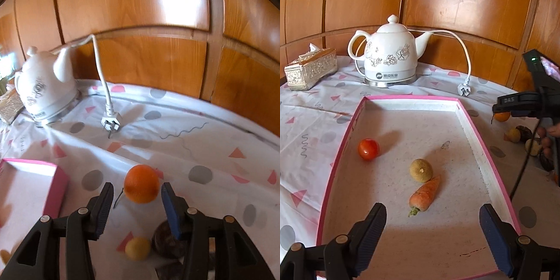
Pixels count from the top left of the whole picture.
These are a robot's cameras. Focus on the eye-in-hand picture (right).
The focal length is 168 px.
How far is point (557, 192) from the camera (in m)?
0.23
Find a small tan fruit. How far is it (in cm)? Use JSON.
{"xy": [421, 170], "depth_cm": 18.5}
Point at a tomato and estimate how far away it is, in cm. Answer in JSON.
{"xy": [368, 149], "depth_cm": 19.9}
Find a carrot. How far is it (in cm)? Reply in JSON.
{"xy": [425, 195], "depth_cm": 16.6}
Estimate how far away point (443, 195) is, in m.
0.19
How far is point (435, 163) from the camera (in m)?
0.23
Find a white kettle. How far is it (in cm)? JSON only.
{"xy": [390, 53], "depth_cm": 33.3}
